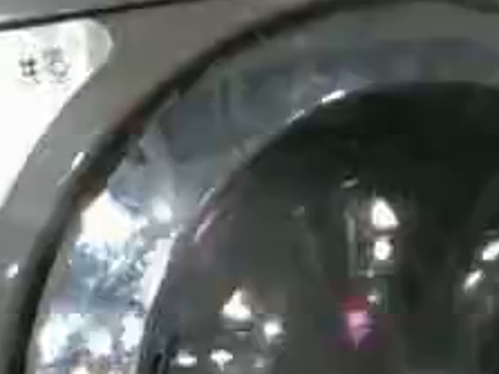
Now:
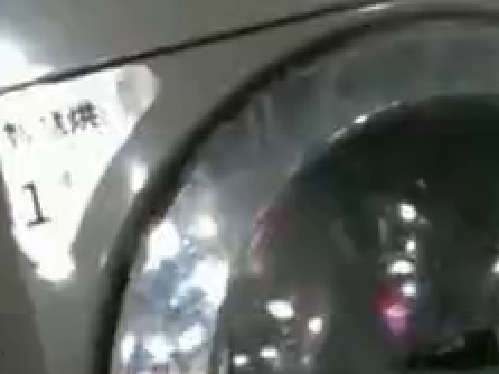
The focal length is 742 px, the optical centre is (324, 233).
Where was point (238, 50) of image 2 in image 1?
[205, 14]
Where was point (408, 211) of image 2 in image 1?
[378, 207]
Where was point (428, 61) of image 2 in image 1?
[411, 44]
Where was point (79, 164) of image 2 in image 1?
[14, 124]
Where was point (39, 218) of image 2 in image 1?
out of view
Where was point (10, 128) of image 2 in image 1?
out of view
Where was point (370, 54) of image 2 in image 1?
[348, 31]
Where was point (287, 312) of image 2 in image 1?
[238, 306]
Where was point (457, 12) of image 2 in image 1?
out of view
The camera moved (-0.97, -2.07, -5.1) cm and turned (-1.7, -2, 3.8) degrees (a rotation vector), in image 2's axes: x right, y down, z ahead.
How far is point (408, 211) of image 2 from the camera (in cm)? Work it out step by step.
Same point in image 1: (378, 207)
Lens distortion: small
With the camera's turn undone = (378, 207) rotated by (1.7, 2, -3.8) degrees = (402, 180)
Disparity in y = 180 - 211 = -31 px
Pixels from centre = 180 - 233 = -53 px
Depth = (focal length * move down - pixels from centre * move ahead) / disparity = (742 * (-2.07) - (-53) * (-5.1)) / (-31) = (-1535.94 - 270.3) / (-31) = -1806.24 / (-31) = 58.3 cm
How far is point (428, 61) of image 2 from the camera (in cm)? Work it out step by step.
Same point in image 1: (411, 44)
Lens distortion: small
With the camera's turn undone = (411, 44) rotated by (1.7, 2, -3.8) degrees = (425, 13)
Disparity in y = 13 - 61 = -48 px
Pixels from centre = 13 - 233 = -220 px
Depth = (focal length * move down - pixels from centre * move ahead) / disparity = (742 * (-2.07) - (-220) * (-5.1)) / (-48) = (-1535.94 - 1122) / (-48) = -2657.94 / (-48) = 55.4 cm
